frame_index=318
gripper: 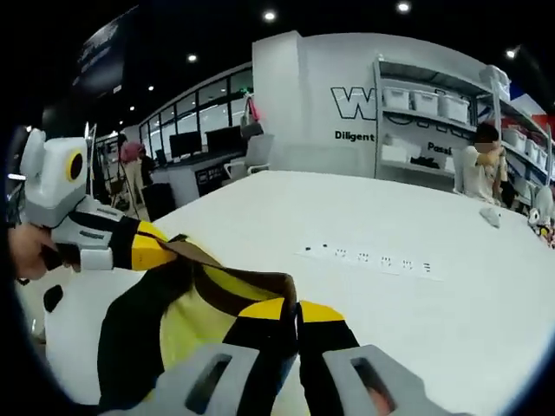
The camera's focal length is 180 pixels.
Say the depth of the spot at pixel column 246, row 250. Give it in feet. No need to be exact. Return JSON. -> {"answer_ft": 1}
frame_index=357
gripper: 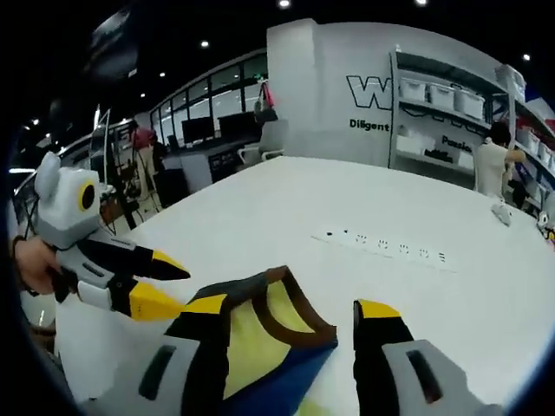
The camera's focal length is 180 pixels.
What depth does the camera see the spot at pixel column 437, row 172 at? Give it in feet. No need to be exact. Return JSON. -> {"answer_ft": 5}
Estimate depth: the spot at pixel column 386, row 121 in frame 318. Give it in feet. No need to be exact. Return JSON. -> {"answer_ft": 6}
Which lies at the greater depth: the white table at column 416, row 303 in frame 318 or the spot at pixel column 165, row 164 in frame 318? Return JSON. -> {"answer": "spot at pixel column 165, row 164 in frame 318"}
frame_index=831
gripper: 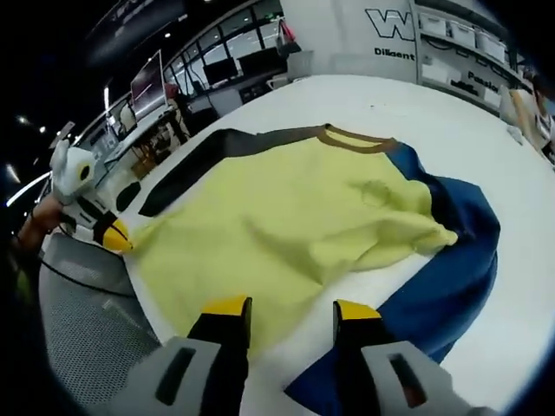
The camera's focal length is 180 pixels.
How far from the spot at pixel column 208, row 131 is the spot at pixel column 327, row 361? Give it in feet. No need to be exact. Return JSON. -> {"answer_ft": 2}
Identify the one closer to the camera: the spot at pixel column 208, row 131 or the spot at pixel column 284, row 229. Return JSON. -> {"answer": "spot at pixel column 284, row 229"}
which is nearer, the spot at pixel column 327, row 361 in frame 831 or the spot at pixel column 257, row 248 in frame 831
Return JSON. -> {"answer": "spot at pixel column 327, row 361 in frame 831"}
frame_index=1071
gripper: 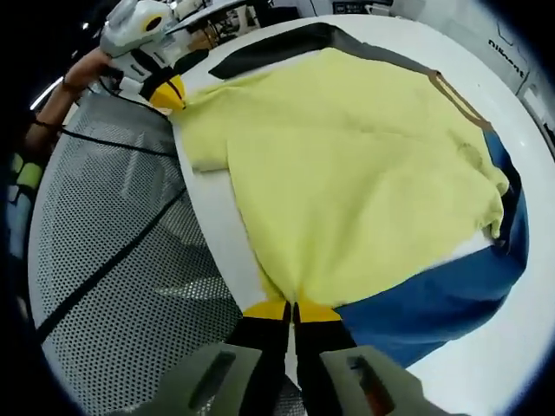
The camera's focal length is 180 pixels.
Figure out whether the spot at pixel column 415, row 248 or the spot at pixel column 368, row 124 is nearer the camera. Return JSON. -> {"answer": "spot at pixel column 415, row 248"}
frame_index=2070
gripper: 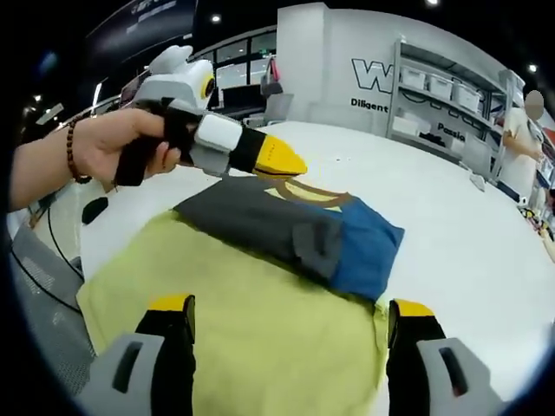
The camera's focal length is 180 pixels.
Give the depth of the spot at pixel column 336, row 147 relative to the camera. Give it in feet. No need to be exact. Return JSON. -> {"answer_ft": 2}
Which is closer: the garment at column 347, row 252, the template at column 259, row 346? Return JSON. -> {"answer": "template"}
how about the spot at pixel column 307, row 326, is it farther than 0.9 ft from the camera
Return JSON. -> {"answer": false}
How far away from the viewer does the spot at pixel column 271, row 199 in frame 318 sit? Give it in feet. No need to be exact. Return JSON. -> {"answer_ft": 2}
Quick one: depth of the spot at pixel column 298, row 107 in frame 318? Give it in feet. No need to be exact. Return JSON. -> {"answer_ft": 7}
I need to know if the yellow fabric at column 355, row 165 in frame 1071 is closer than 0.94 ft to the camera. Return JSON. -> {"answer": true}
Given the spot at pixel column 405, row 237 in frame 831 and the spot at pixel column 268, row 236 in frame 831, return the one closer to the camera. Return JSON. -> {"answer": "spot at pixel column 405, row 237 in frame 831"}
